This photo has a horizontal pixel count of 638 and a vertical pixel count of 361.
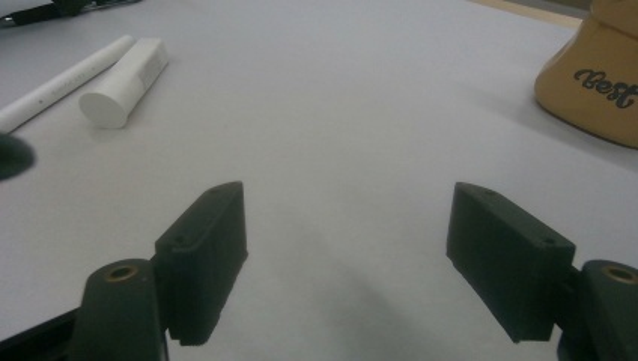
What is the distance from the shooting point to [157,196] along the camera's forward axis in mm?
174

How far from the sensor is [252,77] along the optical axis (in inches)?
10.06

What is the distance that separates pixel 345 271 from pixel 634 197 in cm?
16.0

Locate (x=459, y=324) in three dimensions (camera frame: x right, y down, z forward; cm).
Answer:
(5.6, 5.7, 12.9)

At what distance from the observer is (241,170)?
18.7cm

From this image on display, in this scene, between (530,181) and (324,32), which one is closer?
(530,181)

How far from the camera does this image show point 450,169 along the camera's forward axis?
7.37 inches

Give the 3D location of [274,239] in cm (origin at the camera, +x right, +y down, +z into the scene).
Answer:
(-2.1, 2.8, 15.6)

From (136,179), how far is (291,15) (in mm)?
241

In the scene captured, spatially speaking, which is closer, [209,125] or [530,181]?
[530,181]

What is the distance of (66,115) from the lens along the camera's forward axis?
22.2 cm

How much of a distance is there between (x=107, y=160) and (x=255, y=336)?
14.1 centimetres

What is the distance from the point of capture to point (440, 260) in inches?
5.81

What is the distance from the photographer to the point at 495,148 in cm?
19.9

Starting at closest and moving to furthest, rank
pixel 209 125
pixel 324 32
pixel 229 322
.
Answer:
pixel 229 322
pixel 209 125
pixel 324 32

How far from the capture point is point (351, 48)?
287 mm

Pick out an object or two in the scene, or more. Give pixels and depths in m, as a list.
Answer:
- white tube [65, 80]: 0.233 m
